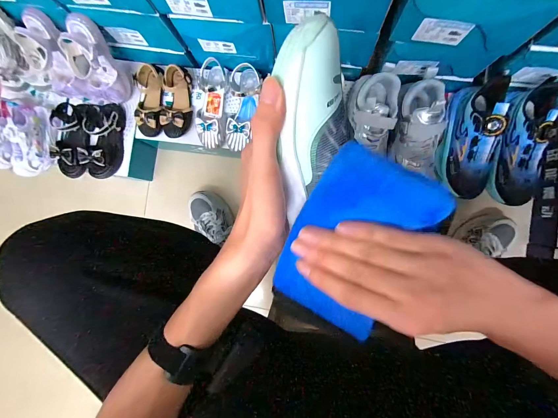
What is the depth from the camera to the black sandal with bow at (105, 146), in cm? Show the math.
Edge pixels: (103, 104), (103, 179)
Real size across the line of sight ≈ 20.1 cm
Size in pixels = 179 - 104 = 75 px
Focal length ≈ 260 px
Distance from the camera = focal length · real size / size in pixels = 260 · 20.1 / 75 = 69.7 cm
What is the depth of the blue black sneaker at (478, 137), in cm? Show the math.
Edge pixels: (494, 77), (464, 199)
Real size across the line of sight ≈ 26.7 cm
Size in pixels = √((494 - 464)² + (199 - 77)²) = 126 px
Distance from the camera = focal length · real size / size in pixels = 260 · 26.7 / 126 = 55.1 cm
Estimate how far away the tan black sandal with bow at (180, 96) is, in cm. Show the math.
Edge pixels: (180, 67), (174, 138)
Real size across the line of sight ≈ 18.4 cm
Size in pixels = √((180 - 174)² + (138 - 67)²) = 71 px
Distance from the camera = focal length · real size / size in pixels = 260 · 18.4 / 71 = 67.4 cm
